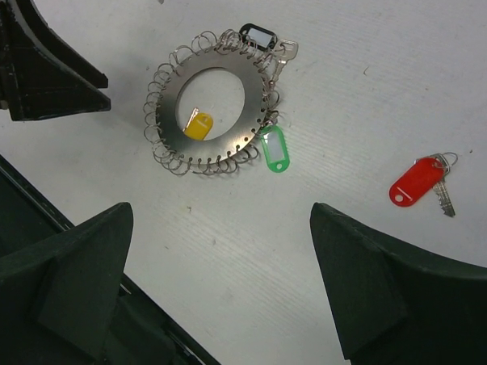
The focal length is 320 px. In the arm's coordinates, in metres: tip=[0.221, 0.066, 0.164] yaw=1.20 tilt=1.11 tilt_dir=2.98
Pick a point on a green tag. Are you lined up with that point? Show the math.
Green tag: pixel (272, 138)
Going straight down, the gripper lands at: (289, 222)
Offset right in the picture ≈ -0.014 m
Offset up in the picture ≈ 0.083 m
Picture right, in the arm's axes = (cos(yaw), sin(yaw)) = (cos(1.20), sin(1.20)) = (0.362, 0.932)
Picture up, in the arm's axes = (-sin(yaw), cos(yaw)) = (-0.932, 0.362)
Move = offset right * picture right + offset up * picture up = -0.014 * (0.362, 0.932) + 0.083 * (-0.932, 0.362) = (-0.082, 0.017) m
Goal = tip + move = (0.221, 0.066) + (-0.082, 0.017) = (0.139, 0.083) m
Length of the move = sqrt((-0.082)^2 + 0.017^2) = 0.084 m
Lined up (within 0.02 m)? 0.084 >= 0.02, so no
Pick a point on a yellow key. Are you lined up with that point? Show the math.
Yellow key: pixel (200, 124)
Going straight down, the gripper lands at: (289, 222)
Offset right in the picture ≈ -0.093 m
Offset up in the picture ≈ 0.108 m
Picture right, in the arm's axes = (cos(yaw), sin(yaw)) = (cos(1.20), sin(1.20)) = (0.362, 0.932)
Picture up, in the arm's axes = (-sin(yaw), cos(yaw)) = (-0.932, 0.362)
Move = offset right * picture right + offset up * picture up = -0.093 * (0.362, 0.932) + 0.108 * (-0.932, 0.362) = (-0.134, -0.048) m
Goal = tip + move = (0.221, 0.066) + (-0.134, -0.048) = (0.087, 0.018) m
Length of the move = sqrt((-0.134)^2 + (-0.048)^2) = 0.142 m
Lined up (within 0.02 m)? 0.142 >= 0.02, so no
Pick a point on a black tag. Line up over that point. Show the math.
Black tag: pixel (265, 38)
Going straight down, the gripper lands at: (289, 222)
Offset right in the picture ≈ -0.018 m
Offset up in the picture ≈ 0.196 m
Picture right, in the arm's axes = (cos(yaw), sin(yaw)) = (cos(1.20), sin(1.20)) = (0.362, 0.932)
Picture up, in the arm's axes = (-sin(yaw), cos(yaw)) = (-0.932, 0.362)
Move = offset right * picture right + offset up * picture up = -0.018 * (0.362, 0.932) + 0.196 * (-0.932, 0.362) = (-0.189, 0.054) m
Goal = tip + move = (0.221, 0.066) + (-0.189, 0.054) = (0.032, 0.120) m
Length of the move = sqrt((-0.189)^2 + 0.054^2) = 0.197 m
Lined up before the move (within 0.02 m)? 0.197 >= 0.02, so no
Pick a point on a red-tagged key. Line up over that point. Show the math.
Red-tagged key: pixel (425, 174)
Going straight down, the gripper lands at: (289, 222)
Offset right in the picture ≈ 0.115 m
Offset up in the picture ≈ 0.037 m
Picture right, in the arm's axes = (cos(yaw), sin(yaw)) = (cos(1.20), sin(1.20)) = (0.362, 0.932)
Picture up, in the arm's axes = (-sin(yaw), cos(yaw)) = (-0.932, 0.362)
Move = offset right * picture right + offset up * picture up = 0.115 * (0.362, 0.932) + 0.037 * (-0.932, 0.362) = (0.007, 0.121) m
Goal = tip + move = (0.221, 0.066) + (0.007, 0.121) = (0.228, 0.187) m
Length of the move = sqrt(0.007^2 + 0.121^2) = 0.121 m
Lined up before the move (within 0.02 m)? 0.121 >= 0.02, so no
